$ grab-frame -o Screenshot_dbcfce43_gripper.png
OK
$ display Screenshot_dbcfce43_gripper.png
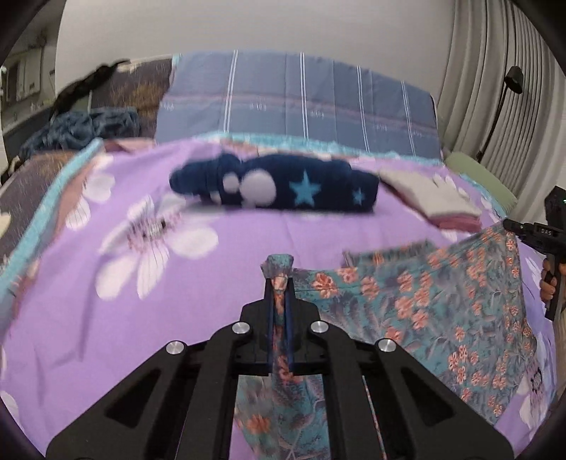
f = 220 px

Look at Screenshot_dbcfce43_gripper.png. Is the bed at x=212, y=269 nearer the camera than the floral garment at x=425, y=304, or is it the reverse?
The floral garment.
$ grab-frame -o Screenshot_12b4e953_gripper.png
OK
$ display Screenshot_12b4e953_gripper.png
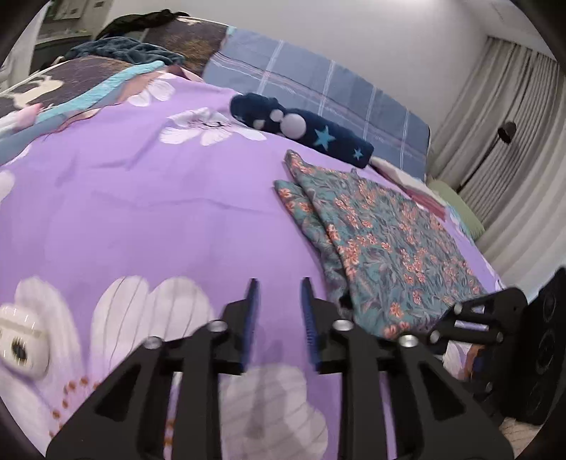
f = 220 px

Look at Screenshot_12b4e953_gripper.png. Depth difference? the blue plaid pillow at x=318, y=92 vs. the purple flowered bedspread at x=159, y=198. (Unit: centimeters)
Roughly 73 cm.
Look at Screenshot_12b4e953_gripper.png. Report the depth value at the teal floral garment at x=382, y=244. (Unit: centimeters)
Roughly 25 cm.
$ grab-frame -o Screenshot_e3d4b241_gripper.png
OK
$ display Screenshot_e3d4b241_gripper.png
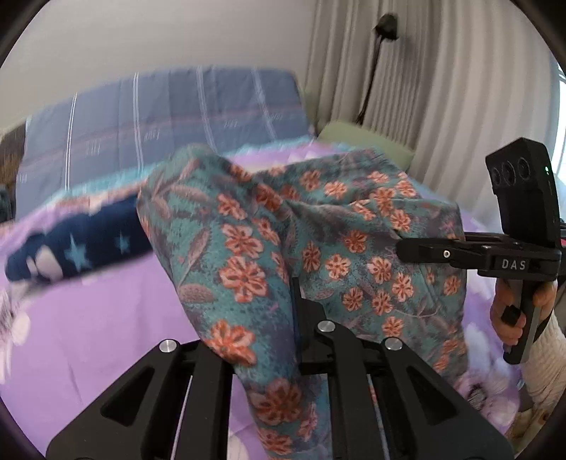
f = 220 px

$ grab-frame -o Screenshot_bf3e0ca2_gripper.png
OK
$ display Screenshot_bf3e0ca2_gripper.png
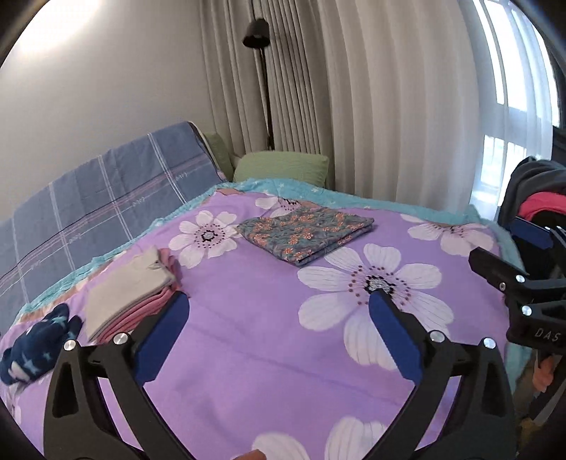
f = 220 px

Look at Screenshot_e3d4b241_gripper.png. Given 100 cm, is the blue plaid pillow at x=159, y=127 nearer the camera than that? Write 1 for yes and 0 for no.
1
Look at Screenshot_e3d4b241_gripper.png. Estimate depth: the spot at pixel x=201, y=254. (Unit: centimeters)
Roughly 8 cm.
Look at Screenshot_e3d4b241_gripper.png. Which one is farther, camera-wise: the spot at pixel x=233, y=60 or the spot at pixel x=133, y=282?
The spot at pixel x=233, y=60.
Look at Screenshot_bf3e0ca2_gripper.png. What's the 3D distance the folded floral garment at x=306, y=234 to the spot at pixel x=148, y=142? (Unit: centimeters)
Roughly 98 cm.
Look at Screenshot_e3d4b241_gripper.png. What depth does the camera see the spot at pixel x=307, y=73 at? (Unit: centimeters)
Roughly 127 cm.
